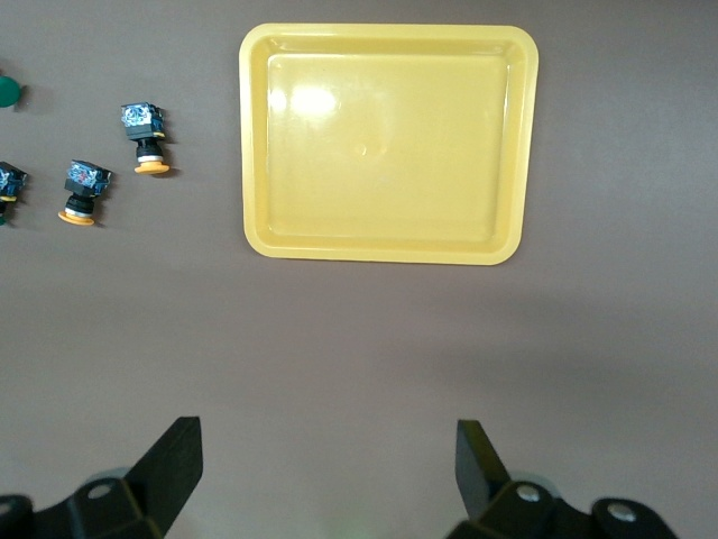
From the image, the width of the yellow tray is estimated at 334 mm.
From the look of it, the yellow tray is 525 mm from the camera.
